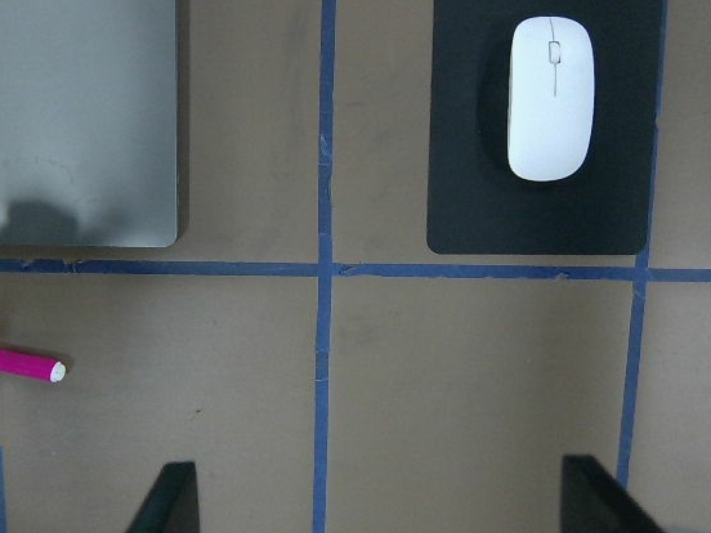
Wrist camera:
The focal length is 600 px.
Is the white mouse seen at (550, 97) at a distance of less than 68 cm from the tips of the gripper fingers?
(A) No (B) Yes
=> (B)
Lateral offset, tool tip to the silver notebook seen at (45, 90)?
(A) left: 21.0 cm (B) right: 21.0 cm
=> (A)
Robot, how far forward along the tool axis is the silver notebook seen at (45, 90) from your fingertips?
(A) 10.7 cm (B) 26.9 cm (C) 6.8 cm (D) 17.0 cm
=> (B)
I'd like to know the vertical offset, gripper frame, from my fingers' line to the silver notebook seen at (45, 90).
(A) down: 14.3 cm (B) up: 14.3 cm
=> (B)
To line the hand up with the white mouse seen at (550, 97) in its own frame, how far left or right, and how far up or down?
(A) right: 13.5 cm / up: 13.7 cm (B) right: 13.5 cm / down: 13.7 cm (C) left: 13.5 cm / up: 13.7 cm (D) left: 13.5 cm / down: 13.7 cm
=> (A)
